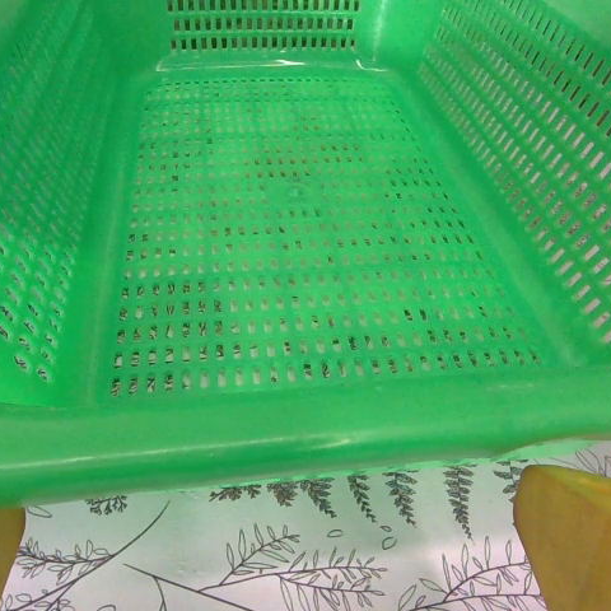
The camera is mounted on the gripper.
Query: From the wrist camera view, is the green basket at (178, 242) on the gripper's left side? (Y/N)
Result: Y
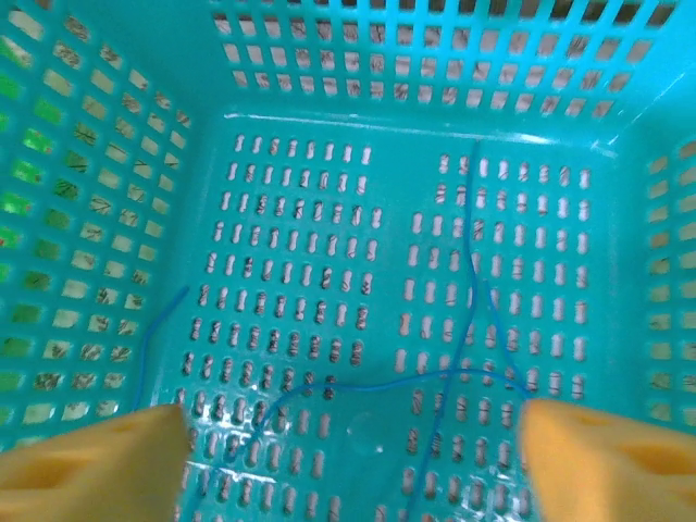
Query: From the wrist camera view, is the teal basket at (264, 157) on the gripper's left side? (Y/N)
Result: Y
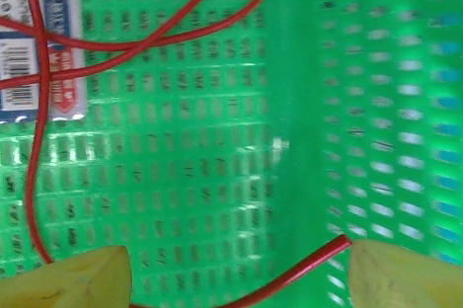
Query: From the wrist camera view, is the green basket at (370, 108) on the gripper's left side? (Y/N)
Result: N
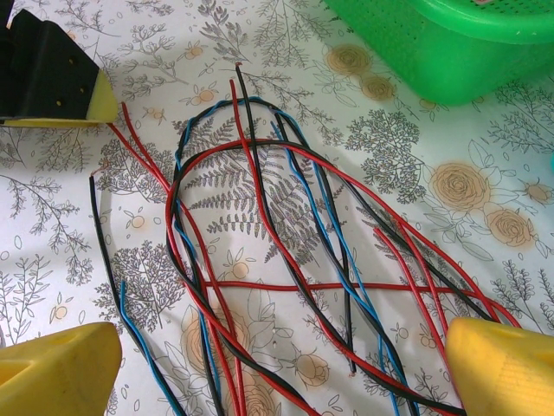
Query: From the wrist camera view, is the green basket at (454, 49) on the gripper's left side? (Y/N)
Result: N
